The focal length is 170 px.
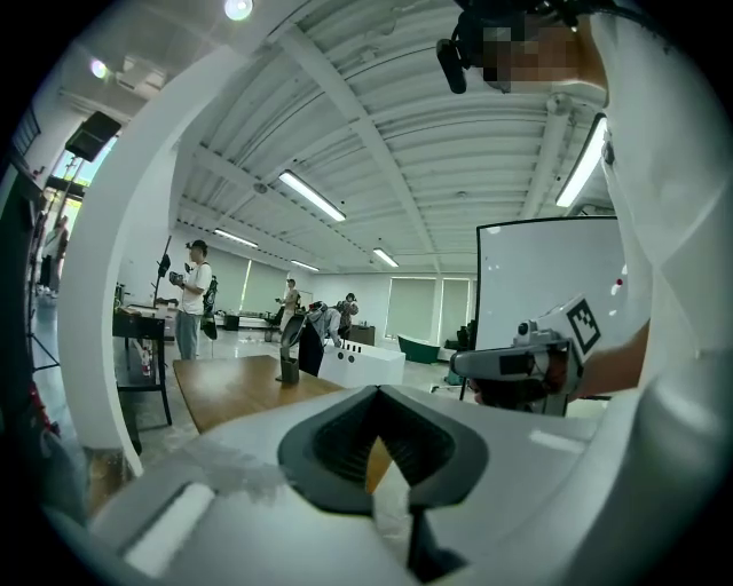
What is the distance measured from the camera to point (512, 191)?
167.1 cm

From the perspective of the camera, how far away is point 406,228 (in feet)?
10.360

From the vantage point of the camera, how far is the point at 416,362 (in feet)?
14.775

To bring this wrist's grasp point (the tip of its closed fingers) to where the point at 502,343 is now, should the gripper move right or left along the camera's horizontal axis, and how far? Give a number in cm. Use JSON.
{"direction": "right", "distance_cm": 66.1}

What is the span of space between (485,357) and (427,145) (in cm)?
213.2

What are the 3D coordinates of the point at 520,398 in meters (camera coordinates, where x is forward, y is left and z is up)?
(0.150, -0.178, -0.121)

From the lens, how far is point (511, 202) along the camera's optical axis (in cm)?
184.6

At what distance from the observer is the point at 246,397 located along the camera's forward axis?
0.491 m

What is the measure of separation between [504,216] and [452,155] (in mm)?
1450

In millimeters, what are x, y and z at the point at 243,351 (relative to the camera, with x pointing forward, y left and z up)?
(2974, 2614, -1110)

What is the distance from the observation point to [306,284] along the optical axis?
5591 millimetres

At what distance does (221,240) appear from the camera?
3.921 metres

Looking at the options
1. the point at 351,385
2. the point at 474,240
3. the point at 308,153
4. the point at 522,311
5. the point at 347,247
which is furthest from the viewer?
the point at 347,247

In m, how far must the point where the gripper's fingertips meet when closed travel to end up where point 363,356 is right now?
2.388

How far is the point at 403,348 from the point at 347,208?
12.155ft

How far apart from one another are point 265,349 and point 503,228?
4.419 m

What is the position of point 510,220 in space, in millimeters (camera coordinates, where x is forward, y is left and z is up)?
(2229, -2250, 1261)

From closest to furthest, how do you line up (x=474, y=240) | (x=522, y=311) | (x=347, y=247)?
(x=522, y=311) < (x=474, y=240) < (x=347, y=247)

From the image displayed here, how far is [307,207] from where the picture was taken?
282.3 cm

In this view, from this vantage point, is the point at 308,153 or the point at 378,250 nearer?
the point at 308,153

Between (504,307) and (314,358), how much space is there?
201.0 centimetres

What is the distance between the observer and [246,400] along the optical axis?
0.476 m

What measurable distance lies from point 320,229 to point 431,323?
143.30 inches

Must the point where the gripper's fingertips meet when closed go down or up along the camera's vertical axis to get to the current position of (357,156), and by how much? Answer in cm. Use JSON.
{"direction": "up", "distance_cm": 172.6}

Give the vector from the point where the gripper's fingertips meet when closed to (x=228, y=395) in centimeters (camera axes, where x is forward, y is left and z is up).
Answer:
(35.3, 51.8, -29.6)

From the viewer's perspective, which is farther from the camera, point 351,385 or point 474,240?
point 474,240
